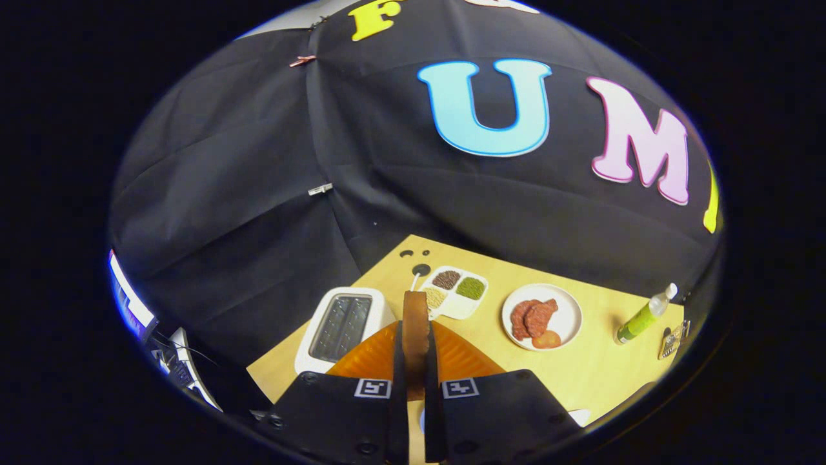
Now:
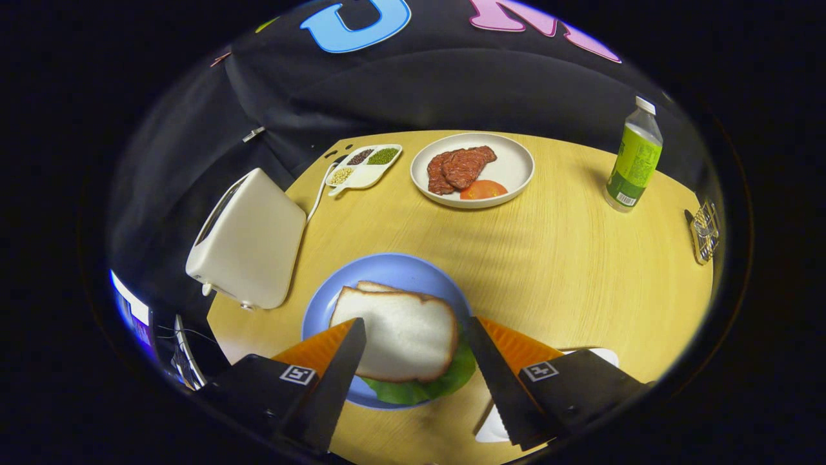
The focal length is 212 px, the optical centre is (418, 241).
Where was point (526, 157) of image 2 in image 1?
[577, 312]
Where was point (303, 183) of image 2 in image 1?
[381, 278]
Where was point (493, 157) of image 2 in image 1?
[556, 309]
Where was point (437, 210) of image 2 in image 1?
[514, 349]
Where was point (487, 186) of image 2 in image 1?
[550, 335]
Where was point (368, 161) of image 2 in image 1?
[457, 289]
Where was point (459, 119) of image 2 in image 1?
[530, 255]
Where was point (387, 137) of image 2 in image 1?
[465, 256]
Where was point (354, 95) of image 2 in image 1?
[446, 201]
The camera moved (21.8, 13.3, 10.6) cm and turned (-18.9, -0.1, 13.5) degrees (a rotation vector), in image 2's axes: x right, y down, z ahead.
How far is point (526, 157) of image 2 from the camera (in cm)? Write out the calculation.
In image 1: (577, 312)
Lens distortion: too large to triangulate
Estimated depth ≈ 28.8 cm
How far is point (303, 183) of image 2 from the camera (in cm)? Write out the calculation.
In image 1: (381, 278)
Lens distortion: too large to triangulate
Estimated depth ≈ 50.1 cm
